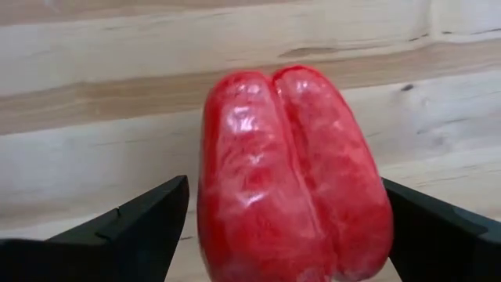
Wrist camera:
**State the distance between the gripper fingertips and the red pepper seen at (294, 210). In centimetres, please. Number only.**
3.7

